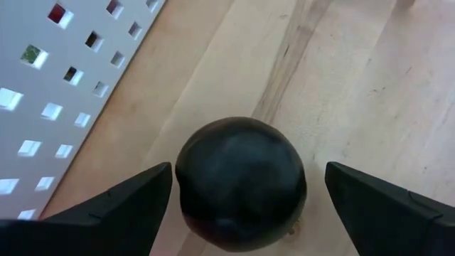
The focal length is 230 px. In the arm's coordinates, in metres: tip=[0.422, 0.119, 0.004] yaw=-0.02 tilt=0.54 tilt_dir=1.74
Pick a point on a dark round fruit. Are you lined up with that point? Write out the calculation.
Dark round fruit: pixel (241, 184)
Going straight down, the gripper lands at: (250, 170)
Gap right in the image ≈ -0.003 m
Gap up in the image ≈ -0.005 m
Image right, in the arm's axes = (cos(yaw), sin(yaw)) = (cos(-0.02), sin(-0.02)) = (1.000, -0.020)
Image up, in the arm's axes = (-sin(yaw), cos(yaw)) = (0.020, 1.000)
Move = gap right × image right + gap up × image up = -0.003 × (1.000, -0.020) + (-0.005) × (0.020, 1.000) = (-0.003, -0.005) m
Goal = tip + move = (0.422, 0.119) + (-0.003, -0.005) = (0.419, 0.114) m
Length of the move = √((-0.003)² + (-0.005)²) = 0.006 m
Lined up (within 0.02 m)? 0.006 < 0.02, so yes
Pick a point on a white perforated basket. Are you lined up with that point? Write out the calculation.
White perforated basket: pixel (65, 79)
Going straight down, the gripper lands at: (250, 170)
Gap right in the image ≈ -0.087 m
Gap up in the image ≈ 0.043 m
Image right, in the arm's axes = (cos(yaw), sin(yaw)) = (cos(-0.02), sin(-0.02)) = (1.000, -0.020)
Image up, in the arm's axes = (-sin(yaw), cos(yaw)) = (0.020, 1.000)
Move = gap right × image right + gap up × image up = -0.087 × (1.000, -0.020) + 0.043 × (0.020, 1.000) = (-0.086, 0.045) m
Goal = tip + move = (0.422, 0.119) + (-0.086, 0.045) = (0.336, 0.164) m
Length of the move = √((-0.086)² + 0.045²) = 0.097 m
Lined up (within 0.02 m)? 0.097 ≥ 0.02, so no
